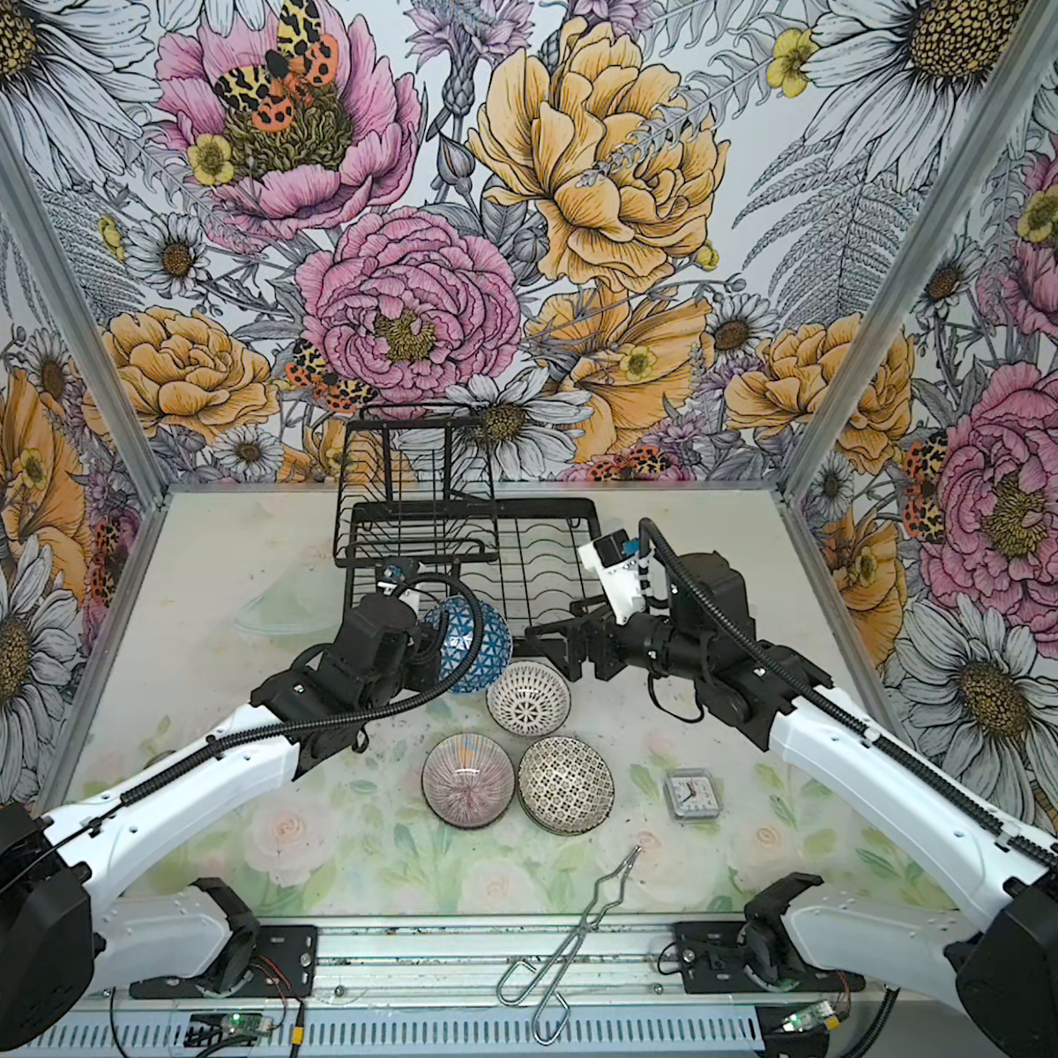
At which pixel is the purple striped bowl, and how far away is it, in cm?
(468, 780), 86.7 cm
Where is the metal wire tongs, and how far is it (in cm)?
(545, 972), 75.0 cm
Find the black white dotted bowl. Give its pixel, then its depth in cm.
(566, 786), 85.8 cm
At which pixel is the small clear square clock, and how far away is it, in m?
(692, 795), 0.858 m
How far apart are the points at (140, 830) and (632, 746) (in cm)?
66.5
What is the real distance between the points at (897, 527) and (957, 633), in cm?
18.4
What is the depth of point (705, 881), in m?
0.812
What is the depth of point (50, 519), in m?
0.955
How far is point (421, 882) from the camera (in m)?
0.811
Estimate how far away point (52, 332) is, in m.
0.964
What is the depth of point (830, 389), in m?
1.114
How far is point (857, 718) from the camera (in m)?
0.523
